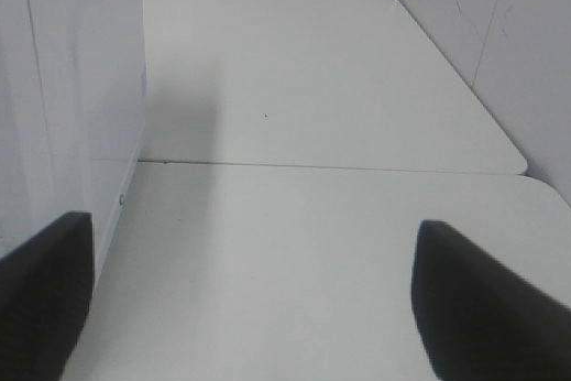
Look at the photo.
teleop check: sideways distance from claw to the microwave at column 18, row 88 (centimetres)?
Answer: left 9.6 cm
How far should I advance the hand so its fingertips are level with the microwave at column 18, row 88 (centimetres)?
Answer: ~11.5 cm
